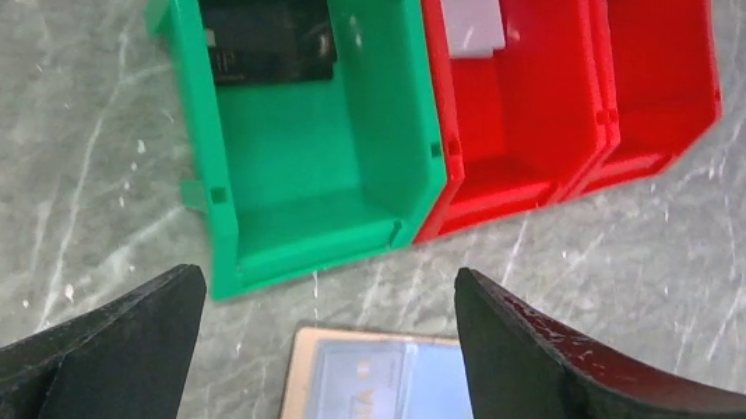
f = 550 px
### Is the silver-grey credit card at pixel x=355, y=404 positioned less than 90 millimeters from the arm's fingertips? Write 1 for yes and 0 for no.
0

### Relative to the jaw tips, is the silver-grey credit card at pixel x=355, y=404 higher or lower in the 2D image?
lower

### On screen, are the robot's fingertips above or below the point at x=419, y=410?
above

